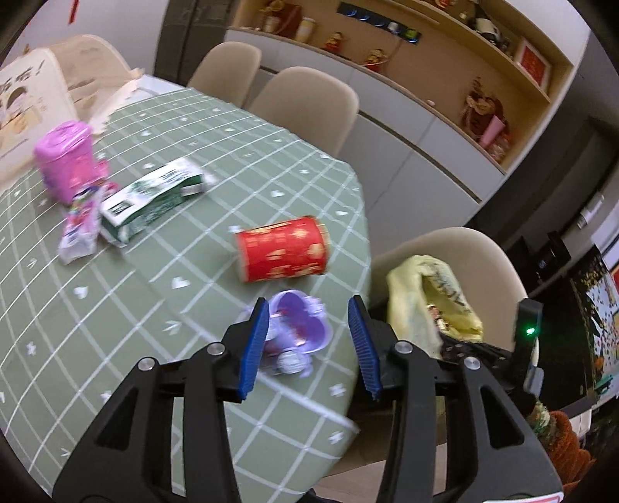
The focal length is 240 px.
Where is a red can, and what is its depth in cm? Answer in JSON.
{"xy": [284, 250], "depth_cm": 22.5}
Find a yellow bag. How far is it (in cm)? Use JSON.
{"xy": [433, 294], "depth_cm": 32.7}
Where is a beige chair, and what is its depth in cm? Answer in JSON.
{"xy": [484, 252], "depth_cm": 34.5}
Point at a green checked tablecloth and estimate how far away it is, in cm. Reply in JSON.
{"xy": [186, 310], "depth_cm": 20.3}
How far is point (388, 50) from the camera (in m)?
0.889
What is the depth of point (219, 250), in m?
0.260
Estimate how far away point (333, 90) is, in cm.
72.5
